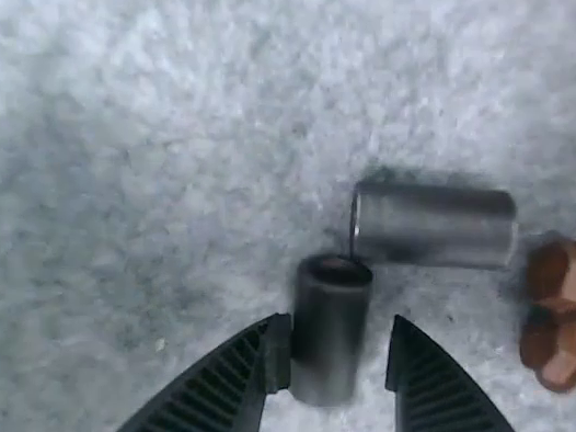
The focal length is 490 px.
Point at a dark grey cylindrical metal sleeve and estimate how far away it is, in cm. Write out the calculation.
Position in the image: (402, 223)
Opposite edges: (350, 220), (517, 231)
Apparent size = sqrt((517 - 350)**2 + (231 - 220)**2) = 167 px
Actual size ~ 3.5 cm
Depth = focal length * actual size / apparent size = 490 * 3.5 / 167 = 10.3 cm
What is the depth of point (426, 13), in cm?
10.4
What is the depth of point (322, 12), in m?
0.104
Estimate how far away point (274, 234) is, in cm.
12.2
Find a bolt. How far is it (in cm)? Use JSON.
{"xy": [567, 354], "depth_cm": 11.6}
